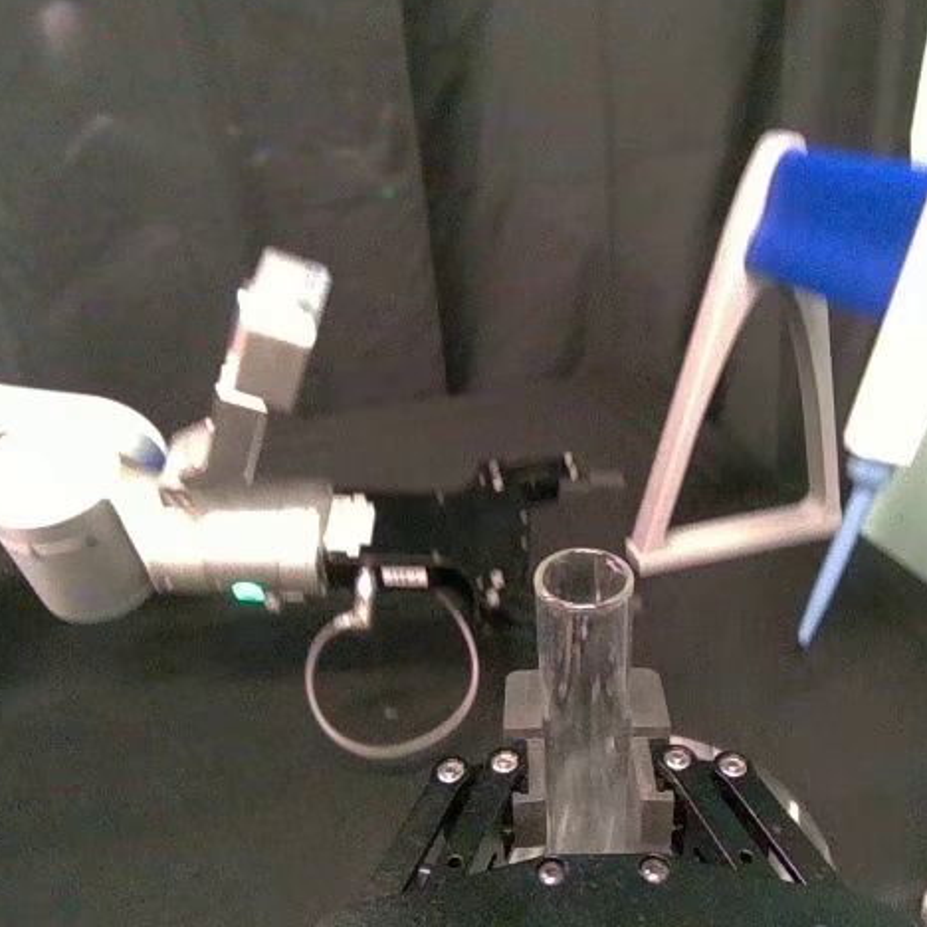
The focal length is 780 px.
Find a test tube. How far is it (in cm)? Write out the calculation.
Pixel: (585, 585)
Edge pixels: (543, 702), (628, 700)
Apparent span = sqrt((628 - 543)^2 + (702 - 700)^2) = 85 px
Real span: about 1.5 cm
Depth = focal length * real span / apparent span = 780 * 1.5 / 85 = 13.8 cm
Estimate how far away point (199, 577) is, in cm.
35.9
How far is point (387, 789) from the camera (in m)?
0.382
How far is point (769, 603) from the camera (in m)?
0.507
